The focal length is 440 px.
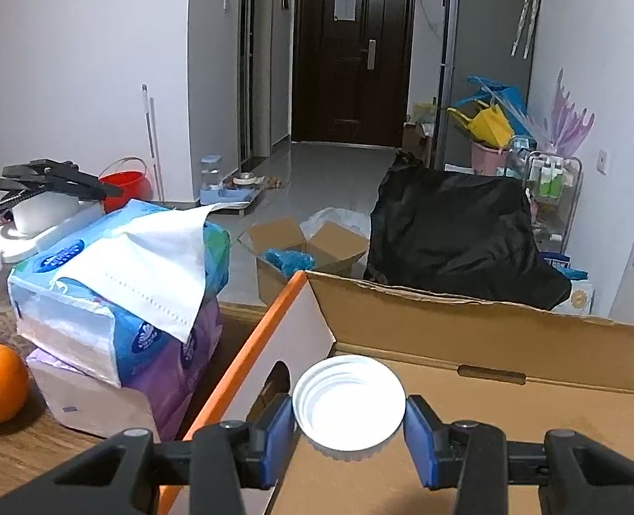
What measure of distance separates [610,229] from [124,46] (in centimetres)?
265.1

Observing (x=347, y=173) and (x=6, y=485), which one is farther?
(x=347, y=173)

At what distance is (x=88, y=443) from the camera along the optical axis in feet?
0.868

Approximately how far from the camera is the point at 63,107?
2.450 metres

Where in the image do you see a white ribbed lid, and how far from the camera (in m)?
(348, 408), 0.148 m

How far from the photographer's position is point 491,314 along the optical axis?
0.316 meters

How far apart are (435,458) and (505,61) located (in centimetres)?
286.6

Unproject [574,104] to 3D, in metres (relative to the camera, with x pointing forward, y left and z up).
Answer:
(1.688, -1.158, 0.732)

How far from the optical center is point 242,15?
10.067ft

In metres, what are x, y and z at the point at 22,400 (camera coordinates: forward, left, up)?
(0.276, 0.234, -0.105)

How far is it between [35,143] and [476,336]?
323.0 centimetres

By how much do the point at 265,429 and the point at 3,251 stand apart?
27.3cm

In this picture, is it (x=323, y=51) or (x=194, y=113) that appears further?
(x=323, y=51)

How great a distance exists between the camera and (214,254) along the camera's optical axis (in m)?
0.306

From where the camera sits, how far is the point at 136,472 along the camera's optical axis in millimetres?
75

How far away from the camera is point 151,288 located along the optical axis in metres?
0.252

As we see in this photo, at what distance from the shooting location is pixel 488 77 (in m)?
2.454

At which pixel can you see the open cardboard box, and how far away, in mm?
(500, 328), 318 mm

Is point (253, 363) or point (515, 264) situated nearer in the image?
point (253, 363)
